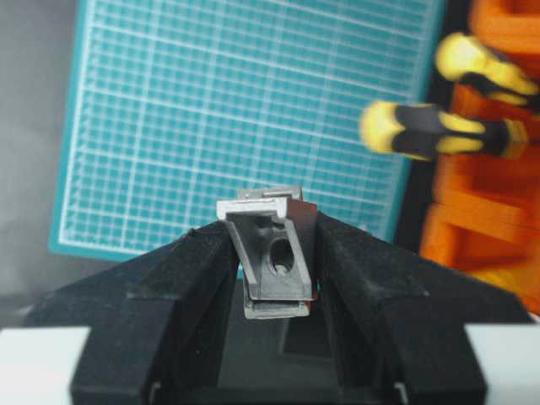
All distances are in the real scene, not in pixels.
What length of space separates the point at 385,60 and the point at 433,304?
41.3 cm

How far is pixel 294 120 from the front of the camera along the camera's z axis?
0.462 meters

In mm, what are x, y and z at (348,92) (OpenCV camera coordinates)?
(69, -100, 465)

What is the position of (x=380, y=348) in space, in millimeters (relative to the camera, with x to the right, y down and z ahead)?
(18, 22, 86)

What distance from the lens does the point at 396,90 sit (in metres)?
0.471

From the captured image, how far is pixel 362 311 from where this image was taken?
9.6cm

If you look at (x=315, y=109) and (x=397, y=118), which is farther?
(x=315, y=109)

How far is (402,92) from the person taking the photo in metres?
0.472

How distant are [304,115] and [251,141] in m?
0.050

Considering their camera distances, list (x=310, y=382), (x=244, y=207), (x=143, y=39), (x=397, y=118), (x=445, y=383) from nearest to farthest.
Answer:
(x=445, y=383) < (x=244, y=207) < (x=397, y=118) < (x=143, y=39) < (x=310, y=382)

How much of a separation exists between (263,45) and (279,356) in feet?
0.904

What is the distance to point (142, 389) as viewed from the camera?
0.073 meters

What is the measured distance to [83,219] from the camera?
1.460ft

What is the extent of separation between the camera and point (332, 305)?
127 mm

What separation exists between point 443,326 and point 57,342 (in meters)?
0.055

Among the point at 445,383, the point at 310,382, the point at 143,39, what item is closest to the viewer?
the point at 445,383

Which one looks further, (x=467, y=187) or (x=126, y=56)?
(x=126, y=56)

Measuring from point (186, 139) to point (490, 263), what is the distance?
9.80 inches

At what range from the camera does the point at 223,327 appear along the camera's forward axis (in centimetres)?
13.3

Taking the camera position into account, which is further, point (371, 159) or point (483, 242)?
point (371, 159)

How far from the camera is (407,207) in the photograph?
1.633 feet

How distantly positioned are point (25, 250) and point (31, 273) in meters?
0.021

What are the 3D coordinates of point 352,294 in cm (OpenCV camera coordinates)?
(1.6, 1.6, 10.2)
